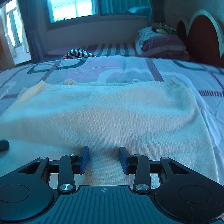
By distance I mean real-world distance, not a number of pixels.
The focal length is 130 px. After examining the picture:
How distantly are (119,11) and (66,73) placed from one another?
1.956 meters

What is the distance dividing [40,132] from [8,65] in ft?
9.405

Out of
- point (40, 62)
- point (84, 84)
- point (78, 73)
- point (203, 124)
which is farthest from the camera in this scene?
point (40, 62)

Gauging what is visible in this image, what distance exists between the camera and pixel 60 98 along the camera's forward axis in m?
0.235

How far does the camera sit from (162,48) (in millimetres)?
1075

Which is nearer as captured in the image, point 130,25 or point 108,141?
point 108,141

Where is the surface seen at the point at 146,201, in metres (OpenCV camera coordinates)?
(0.016, 0.039, 0.045)

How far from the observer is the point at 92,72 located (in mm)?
345

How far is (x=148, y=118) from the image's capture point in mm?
189

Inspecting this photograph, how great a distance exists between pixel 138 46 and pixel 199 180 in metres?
1.553

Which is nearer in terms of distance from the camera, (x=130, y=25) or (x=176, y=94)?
(x=176, y=94)

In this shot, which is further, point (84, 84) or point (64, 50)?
point (64, 50)

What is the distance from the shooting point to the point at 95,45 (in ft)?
5.608

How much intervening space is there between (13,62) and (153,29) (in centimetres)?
276.0

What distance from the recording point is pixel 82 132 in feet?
0.561

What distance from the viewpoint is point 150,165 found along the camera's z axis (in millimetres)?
84

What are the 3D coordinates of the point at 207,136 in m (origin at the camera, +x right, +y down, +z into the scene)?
(0.141, 0.034, 0.149)

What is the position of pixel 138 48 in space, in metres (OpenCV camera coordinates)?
(0.302, -0.710, 1.310)

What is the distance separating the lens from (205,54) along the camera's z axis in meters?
0.923

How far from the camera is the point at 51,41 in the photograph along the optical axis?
1.671 m

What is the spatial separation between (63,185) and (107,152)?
10.3 centimetres

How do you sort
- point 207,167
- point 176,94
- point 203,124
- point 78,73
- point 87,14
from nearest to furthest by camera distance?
point 207,167
point 203,124
point 176,94
point 78,73
point 87,14

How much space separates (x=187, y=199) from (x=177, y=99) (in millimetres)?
211
